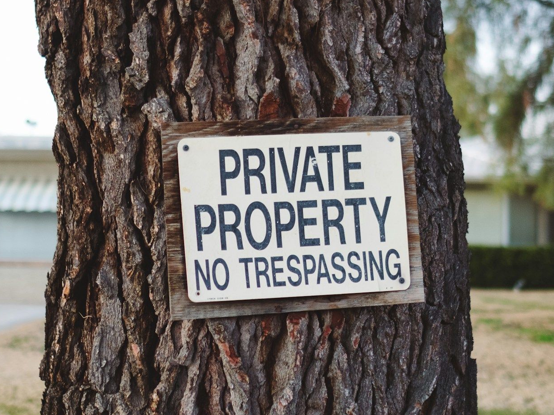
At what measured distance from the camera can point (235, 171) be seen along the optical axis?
1243mm

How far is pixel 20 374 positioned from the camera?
5959 millimetres

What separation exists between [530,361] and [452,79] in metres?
3.64

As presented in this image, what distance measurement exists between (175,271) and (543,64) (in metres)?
7.66

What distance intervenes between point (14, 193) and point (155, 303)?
1110cm

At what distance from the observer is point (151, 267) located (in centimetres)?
126

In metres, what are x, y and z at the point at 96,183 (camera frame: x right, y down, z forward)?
(-0.37, -0.05, 1.30)

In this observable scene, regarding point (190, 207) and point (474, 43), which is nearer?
point (190, 207)

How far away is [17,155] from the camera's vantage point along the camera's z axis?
11249 mm

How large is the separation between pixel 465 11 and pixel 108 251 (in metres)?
7.51

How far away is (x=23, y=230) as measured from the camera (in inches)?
463

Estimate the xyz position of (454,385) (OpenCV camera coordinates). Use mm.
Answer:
(389, 390, 1355)

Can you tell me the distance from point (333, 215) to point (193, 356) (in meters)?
0.40

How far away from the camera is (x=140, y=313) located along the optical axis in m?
1.25

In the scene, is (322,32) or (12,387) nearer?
(322,32)

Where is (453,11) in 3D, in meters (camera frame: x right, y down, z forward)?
(2.22, -2.46, 7.88)

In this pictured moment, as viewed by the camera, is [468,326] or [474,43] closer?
[468,326]

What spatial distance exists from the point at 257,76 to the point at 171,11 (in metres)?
0.22

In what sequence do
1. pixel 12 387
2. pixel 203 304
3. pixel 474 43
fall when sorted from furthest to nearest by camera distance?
pixel 474 43 > pixel 12 387 > pixel 203 304

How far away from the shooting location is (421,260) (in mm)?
1326

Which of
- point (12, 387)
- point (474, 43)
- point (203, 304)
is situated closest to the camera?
point (203, 304)

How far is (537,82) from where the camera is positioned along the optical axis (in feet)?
25.3

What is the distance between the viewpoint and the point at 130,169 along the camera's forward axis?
49.3 inches
